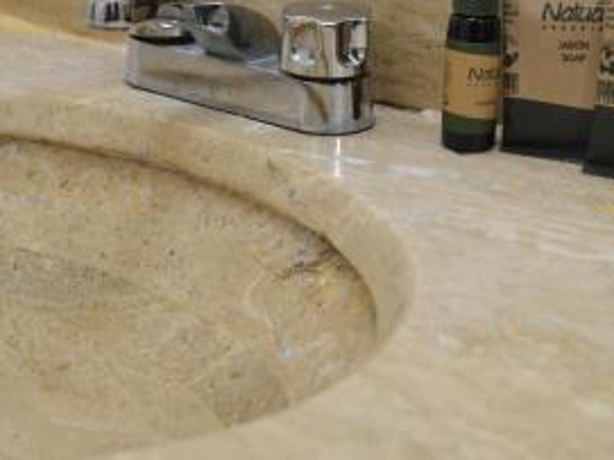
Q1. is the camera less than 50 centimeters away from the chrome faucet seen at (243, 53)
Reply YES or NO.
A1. NO

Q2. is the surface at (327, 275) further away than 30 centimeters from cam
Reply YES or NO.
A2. YES

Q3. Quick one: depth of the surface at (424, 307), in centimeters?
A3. about 65.6 centimeters

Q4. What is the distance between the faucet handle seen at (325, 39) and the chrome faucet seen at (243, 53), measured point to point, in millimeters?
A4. about 62 millimeters

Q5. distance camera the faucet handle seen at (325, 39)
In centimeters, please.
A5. about 80.7 centimeters

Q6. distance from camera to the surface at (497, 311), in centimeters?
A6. about 65.5 centimeters

